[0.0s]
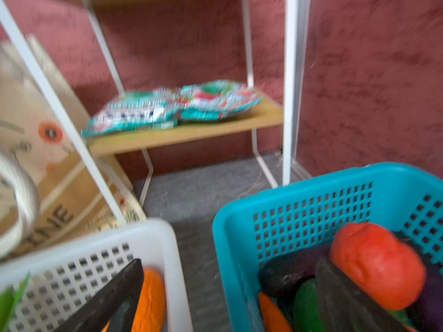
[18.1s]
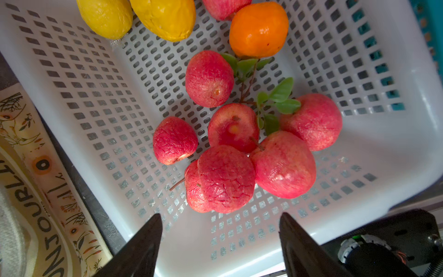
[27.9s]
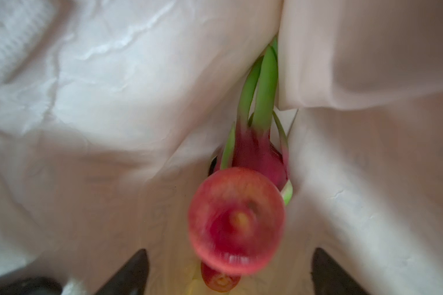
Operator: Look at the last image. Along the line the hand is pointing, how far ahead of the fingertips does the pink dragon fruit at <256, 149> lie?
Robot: Looks like 10.8 cm.
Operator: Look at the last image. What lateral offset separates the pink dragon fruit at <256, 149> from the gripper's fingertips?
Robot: About 3.0 cm right.
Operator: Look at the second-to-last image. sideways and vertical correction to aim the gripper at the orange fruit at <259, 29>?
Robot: 3.9 cm right and 10.4 cm up to line up with the orange fruit at <259, 29>.
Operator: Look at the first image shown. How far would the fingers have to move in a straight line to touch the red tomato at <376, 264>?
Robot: Roughly 15.2 cm.
